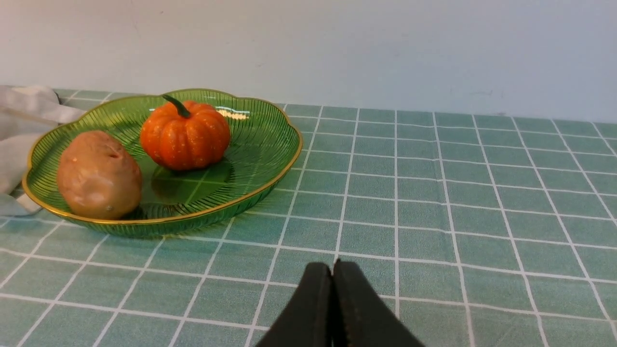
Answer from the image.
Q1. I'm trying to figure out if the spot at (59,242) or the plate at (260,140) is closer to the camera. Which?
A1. the spot at (59,242)

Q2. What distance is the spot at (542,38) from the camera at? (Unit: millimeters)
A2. about 490 mm

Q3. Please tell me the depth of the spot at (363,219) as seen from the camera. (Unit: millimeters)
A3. about 378 mm

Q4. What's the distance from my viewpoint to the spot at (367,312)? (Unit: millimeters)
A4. about 87 mm

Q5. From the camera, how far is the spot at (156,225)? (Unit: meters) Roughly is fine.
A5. about 0.33 m

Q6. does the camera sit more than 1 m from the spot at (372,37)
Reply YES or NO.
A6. NO

